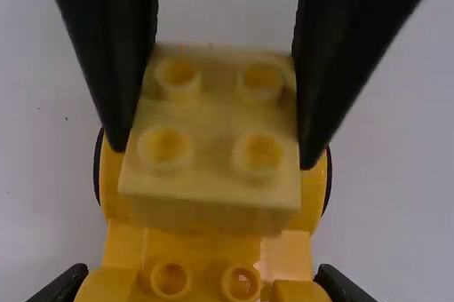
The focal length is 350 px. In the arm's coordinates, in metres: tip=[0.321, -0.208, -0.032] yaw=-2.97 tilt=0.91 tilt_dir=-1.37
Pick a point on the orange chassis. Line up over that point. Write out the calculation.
Orange chassis: pixel (205, 297)
Going straight down, the gripper lands at: (198, 285)
Offset right in the image ≈ 0.002 m
Offset up in the image ≈ -0.004 m
Image right, in the arm's axes = (cos(yaw), sin(yaw)) = (cos(-2.97), sin(-2.97)) = (-0.985, -0.171)
Image up, in the arm's axes = (-sin(yaw), cos(yaw)) = (0.171, -0.985)
Move = offset right · image right + offset up · image up = 0.002 · (-0.985, -0.171) + (-0.004) · (0.171, -0.985) = (-0.003, 0.004) m
Goal = tip + move = (0.321, -0.208) + (-0.003, 0.004) = (0.318, -0.204) m
Distance to move = √((-0.003)² + 0.004²) = 0.005 m
Lined up before moving (within 0.02 m)? 0.005 < 0.02, so yes
